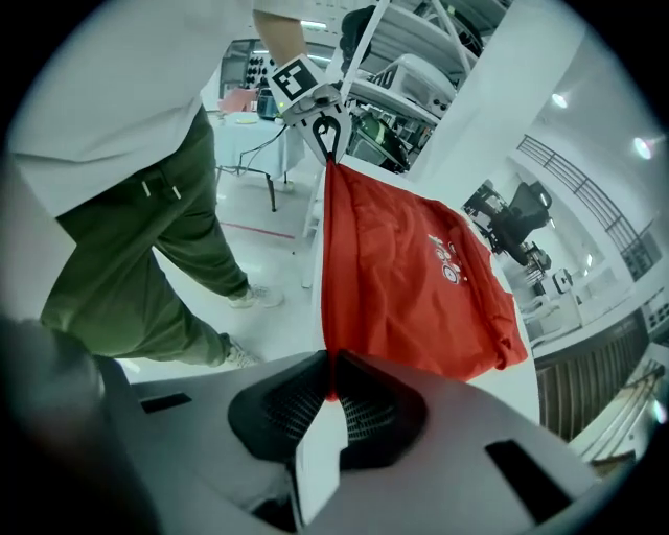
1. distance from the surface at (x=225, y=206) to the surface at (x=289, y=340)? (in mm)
1218
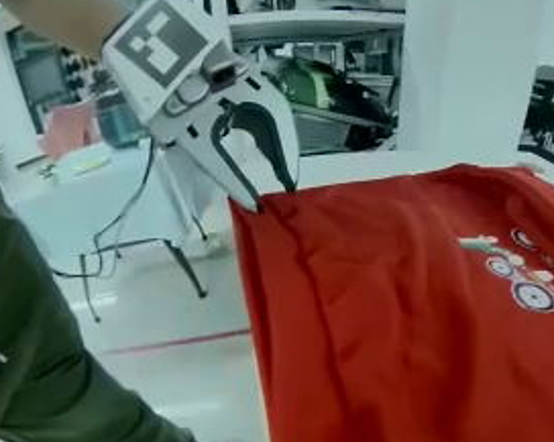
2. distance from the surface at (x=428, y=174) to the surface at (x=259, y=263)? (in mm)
288
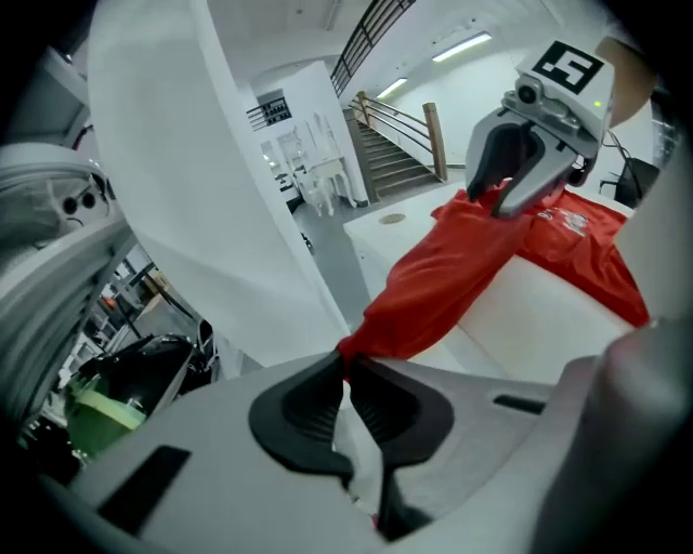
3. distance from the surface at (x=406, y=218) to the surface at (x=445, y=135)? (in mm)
4386
